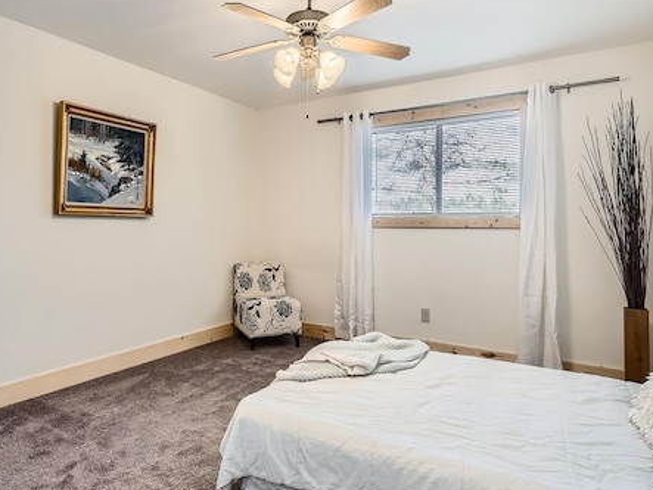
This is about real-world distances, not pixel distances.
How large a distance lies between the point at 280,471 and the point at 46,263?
94.1 inches

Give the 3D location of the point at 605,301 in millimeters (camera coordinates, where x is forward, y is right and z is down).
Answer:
(3788, 2130, 429)

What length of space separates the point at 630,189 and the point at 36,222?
4.20 meters

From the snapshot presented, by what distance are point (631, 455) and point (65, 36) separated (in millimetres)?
3896

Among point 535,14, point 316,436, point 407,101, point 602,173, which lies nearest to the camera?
point 316,436

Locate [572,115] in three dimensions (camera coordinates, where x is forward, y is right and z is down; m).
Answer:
(3.81, 1.95, -1.04)

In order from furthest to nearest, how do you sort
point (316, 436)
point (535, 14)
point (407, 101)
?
1. point (407, 101)
2. point (535, 14)
3. point (316, 436)

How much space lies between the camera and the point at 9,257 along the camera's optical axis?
2.81m

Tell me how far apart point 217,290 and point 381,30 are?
2941 millimetres

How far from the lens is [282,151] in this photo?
506cm

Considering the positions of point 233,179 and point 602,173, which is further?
point 233,179

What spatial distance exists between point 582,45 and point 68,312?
4.38 metres

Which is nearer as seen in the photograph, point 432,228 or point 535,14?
point 535,14

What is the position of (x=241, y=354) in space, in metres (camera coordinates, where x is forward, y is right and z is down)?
(4.14, -0.81, 1.01)

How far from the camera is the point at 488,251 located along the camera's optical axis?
4118mm

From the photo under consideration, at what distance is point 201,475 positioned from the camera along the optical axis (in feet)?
7.09

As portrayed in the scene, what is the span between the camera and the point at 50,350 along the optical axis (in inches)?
122

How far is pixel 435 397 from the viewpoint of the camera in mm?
2079

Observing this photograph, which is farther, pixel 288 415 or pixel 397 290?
pixel 397 290

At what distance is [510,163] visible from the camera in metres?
4.08

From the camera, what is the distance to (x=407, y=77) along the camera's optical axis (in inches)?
165

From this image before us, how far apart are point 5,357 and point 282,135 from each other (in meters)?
3.44

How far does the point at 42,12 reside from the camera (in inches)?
104
